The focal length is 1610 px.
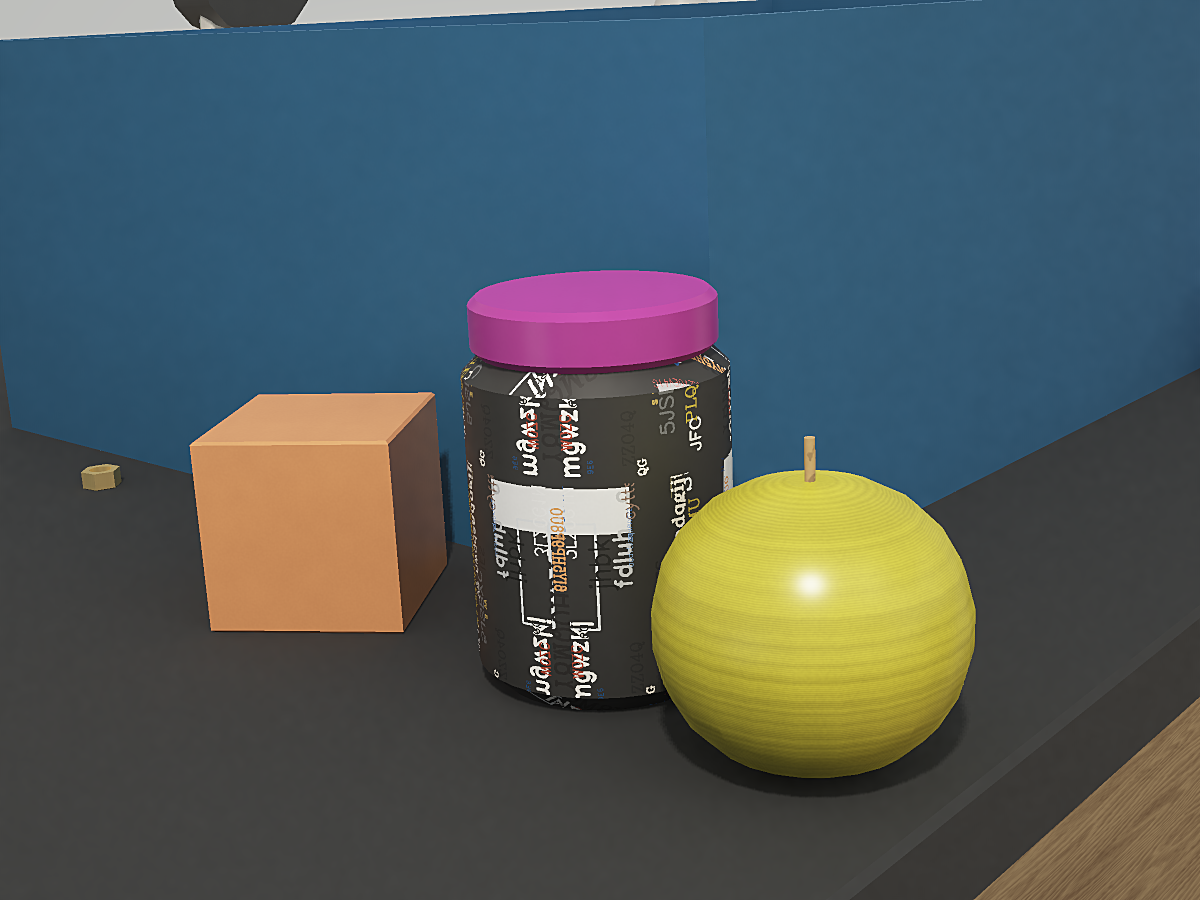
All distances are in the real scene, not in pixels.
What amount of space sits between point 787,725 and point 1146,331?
411 millimetres

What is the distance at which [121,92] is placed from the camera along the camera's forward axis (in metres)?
0.616

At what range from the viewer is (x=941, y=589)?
35.0 cm

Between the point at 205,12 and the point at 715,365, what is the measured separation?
26.76 inches

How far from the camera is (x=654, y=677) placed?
1.340 feet

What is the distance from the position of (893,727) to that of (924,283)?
0.756ft

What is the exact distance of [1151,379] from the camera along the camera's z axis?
70.3 cm

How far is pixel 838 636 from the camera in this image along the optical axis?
33.9cm

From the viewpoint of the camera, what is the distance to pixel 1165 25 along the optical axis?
2.165ft

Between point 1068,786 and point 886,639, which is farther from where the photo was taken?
point 1068,786

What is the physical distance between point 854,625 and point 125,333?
0.408m

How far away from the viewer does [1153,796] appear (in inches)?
88.36

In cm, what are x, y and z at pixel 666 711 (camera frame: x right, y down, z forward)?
(1.7, 6.7, 41.3)

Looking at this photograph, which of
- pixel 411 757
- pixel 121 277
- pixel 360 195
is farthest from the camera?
pixel 121 277

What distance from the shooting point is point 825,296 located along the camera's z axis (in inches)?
19.58

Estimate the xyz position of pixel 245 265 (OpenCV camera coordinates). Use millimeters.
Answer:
(-130, -68, 591)

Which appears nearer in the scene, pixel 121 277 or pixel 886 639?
pixel 886 639
